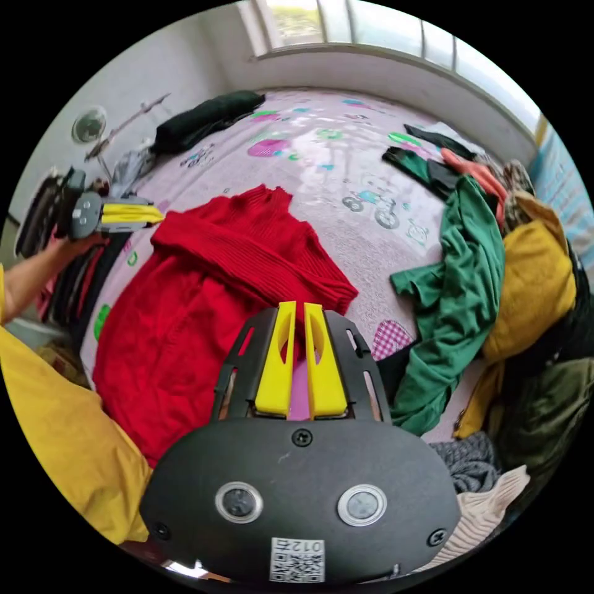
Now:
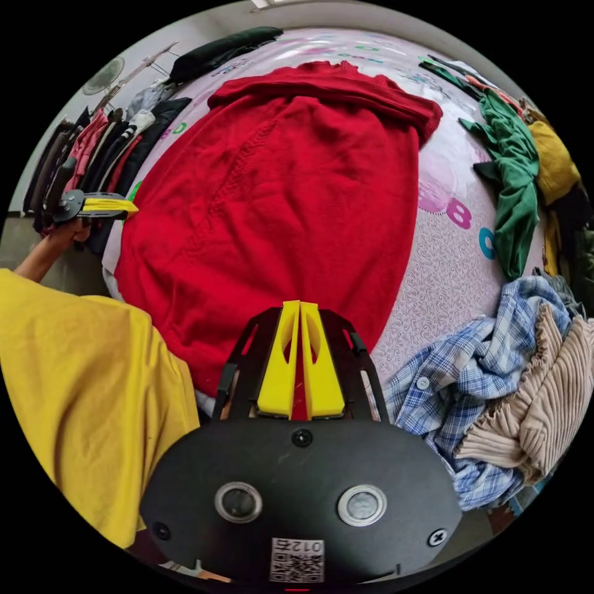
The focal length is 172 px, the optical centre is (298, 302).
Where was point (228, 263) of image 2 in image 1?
[165, 431]
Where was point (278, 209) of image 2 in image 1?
[188, 411]
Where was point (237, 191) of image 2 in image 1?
[165, 384]
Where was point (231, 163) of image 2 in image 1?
[160, 353]
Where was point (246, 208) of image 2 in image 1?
[171, 401]
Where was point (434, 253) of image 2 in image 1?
hidden
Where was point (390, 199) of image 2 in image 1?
hidden
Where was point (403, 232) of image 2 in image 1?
hidden
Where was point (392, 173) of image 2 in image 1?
hidden
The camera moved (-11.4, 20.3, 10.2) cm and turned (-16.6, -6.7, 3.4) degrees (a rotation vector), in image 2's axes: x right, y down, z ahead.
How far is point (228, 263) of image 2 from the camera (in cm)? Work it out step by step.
Same point in image 1: (165, 431)
Lens distortion: too large to triangulate
Estimated depth ~ 16.8 cm
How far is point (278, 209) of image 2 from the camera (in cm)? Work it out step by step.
Same point in image 1: (188, 411)
Lens distortion: too large to triangulate
Estimated depth ~ 16.0 cm
